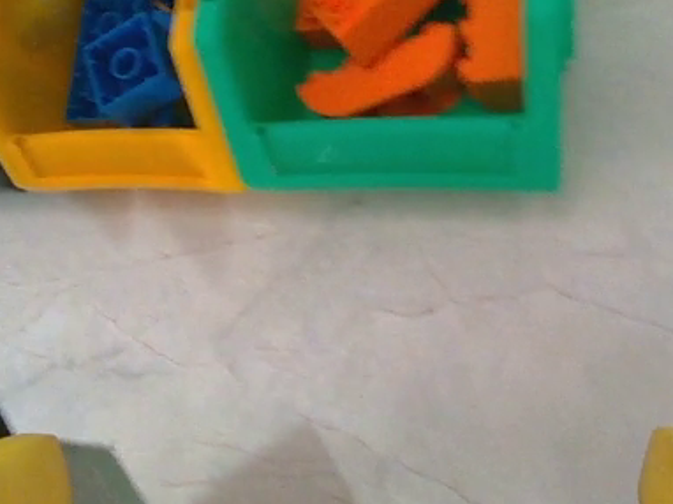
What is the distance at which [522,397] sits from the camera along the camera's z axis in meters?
0.25

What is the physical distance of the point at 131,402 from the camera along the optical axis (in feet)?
1.03

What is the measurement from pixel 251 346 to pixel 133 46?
134mm

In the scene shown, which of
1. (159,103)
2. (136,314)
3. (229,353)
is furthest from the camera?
(136,314)

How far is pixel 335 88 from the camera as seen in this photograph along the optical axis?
0.26m

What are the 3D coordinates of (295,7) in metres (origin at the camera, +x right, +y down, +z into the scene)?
(-0.017, -0.100, 0.279)

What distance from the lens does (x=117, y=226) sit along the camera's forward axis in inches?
13.11

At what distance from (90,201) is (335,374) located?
0.15m

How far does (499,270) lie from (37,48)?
225 millimetres

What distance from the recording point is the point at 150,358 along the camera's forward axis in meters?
0.32

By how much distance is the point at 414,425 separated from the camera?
26.6 centimetres

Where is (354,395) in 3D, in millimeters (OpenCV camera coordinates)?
(7, 56, 277)

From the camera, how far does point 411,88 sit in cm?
24.7

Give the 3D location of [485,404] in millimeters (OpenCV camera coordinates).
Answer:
(55, 56, 258)

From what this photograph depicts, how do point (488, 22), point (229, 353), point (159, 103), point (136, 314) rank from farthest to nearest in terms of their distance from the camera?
point (136, 314), point (229, 353), point (159, 103), point (488, 22)

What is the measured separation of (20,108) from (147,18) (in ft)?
0.26

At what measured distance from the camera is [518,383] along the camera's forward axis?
254 mm

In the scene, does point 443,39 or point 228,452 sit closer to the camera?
point 443,39

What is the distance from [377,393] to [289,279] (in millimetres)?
60

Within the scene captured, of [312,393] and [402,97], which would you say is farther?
[312,393]

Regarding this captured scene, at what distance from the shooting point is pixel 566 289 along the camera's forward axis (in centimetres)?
25.3

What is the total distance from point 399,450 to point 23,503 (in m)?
0.20

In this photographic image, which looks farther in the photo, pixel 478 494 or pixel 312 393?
pixel 312 393
